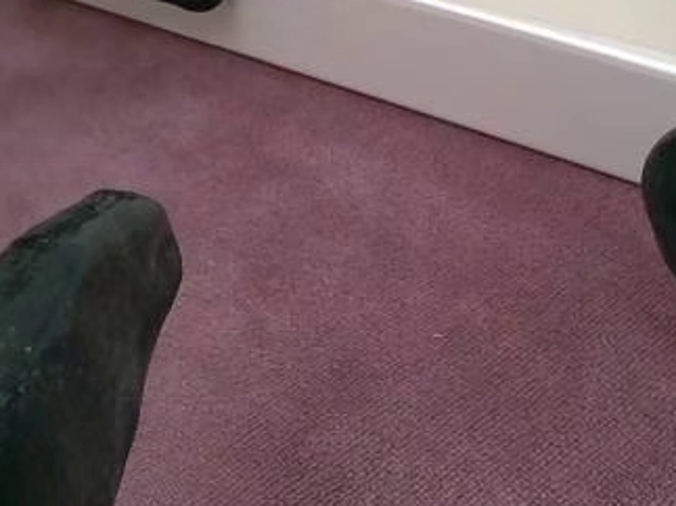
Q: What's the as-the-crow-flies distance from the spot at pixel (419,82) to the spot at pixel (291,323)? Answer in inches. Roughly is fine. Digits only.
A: 3
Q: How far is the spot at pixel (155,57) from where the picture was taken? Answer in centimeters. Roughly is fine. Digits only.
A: 28
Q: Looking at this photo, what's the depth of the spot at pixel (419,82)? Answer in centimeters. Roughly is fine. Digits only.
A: 23
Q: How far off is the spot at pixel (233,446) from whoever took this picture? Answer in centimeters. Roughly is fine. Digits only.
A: 18
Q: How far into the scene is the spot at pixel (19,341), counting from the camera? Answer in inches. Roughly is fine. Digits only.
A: 3
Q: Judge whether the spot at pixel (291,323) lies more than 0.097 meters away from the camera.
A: yes
